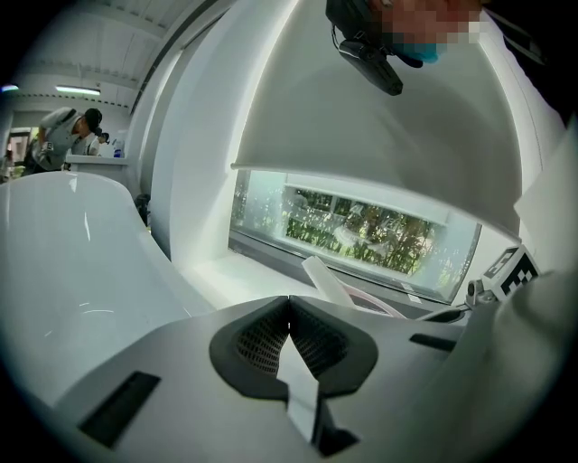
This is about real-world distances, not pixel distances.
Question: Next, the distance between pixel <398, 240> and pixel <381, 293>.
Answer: 15.0 in

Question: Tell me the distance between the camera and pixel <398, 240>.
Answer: 22.7 in

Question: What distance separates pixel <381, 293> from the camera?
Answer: 13.6 in

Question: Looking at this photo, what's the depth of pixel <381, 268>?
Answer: 24.3 in

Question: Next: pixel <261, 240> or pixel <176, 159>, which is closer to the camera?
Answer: pixel <176, 159>

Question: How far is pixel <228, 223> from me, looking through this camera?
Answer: 18.1 in

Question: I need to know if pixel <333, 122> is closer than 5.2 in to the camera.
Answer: no

